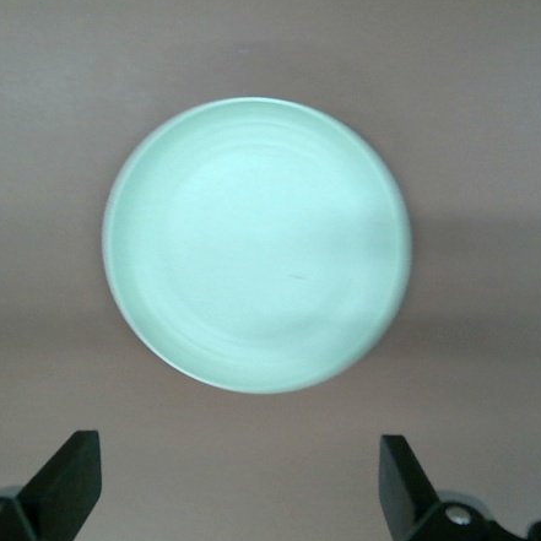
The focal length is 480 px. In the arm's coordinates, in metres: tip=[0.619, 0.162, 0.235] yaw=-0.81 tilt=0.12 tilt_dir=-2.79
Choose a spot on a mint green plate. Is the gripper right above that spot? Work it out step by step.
Mint green plate: pixel (257, 250)
Going straight down, the gripper lands at: (272, 281)
Error right in the picture ≈ -0.012 m
Error up in the picture ≈ 0.025 m
Picture right, in the arm's axes = (cos(yaw), sin(yaw)) = (cos(-0.81), sin(-0.81)) = (0.689, -0.724)
Picture up, in the arm's axes = (-sin(yaw), cos(yaw)) = (0.724, 0.689)
Move = error right · picture right + error up · picture up = -0.012 · (0.689, -0.724) + 0.025 · (0.724, 0.689) = (0.010, 0.026) m
Target = tip + move = (0.619, 0.162) + (0.010, 0.026) = (0.629, 0.188) m
Length of the move = √(0.010² + 0.026²) = 0.028 m
Lined up (within 0.02 m)? 0.028 ≥ 0.02, so no
